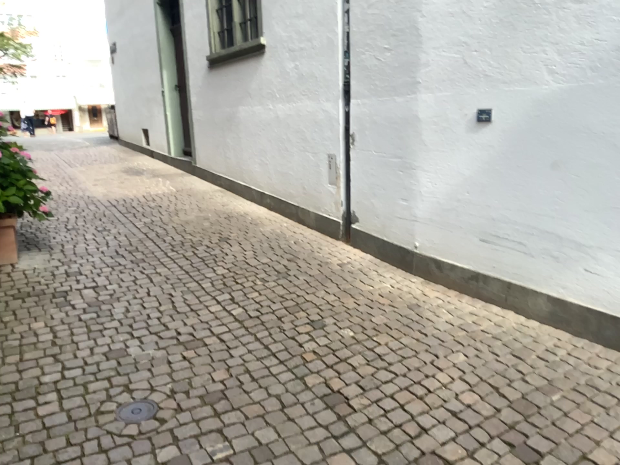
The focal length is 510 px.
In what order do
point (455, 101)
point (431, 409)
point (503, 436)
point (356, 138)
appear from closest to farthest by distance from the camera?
point (503, 436) → point (431, 409) → point (455, 101) → point (356, 138)

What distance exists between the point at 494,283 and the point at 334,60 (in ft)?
7.98

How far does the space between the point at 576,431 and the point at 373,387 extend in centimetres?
91

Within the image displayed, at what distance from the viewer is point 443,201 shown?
3.60 m

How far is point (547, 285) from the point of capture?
3.02m

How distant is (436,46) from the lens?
3.46 meters

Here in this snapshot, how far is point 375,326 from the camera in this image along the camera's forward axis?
124 inches

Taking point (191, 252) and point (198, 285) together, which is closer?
point (198, 285)

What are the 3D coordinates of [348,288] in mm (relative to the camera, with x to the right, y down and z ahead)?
(324, 409, 3742)

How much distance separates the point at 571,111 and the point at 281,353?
209 centimetres

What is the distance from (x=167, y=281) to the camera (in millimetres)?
3986

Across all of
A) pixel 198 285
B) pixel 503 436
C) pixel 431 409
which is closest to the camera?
pixel 503 436

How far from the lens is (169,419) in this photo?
232cm

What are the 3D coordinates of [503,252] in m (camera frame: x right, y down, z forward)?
(1.27, 0.12, 3.24)

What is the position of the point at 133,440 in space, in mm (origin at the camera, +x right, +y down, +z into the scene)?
(-731, 887, 2162)

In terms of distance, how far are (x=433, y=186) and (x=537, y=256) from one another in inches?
35.8

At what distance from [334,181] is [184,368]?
257 cm

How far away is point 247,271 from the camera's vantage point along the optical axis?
4152mm

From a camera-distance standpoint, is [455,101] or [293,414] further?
[455,101]

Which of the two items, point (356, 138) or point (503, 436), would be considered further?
point (356, 138)

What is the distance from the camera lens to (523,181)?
3057 millimetres

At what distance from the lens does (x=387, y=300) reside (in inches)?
138

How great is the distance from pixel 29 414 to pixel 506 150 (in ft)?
9.67
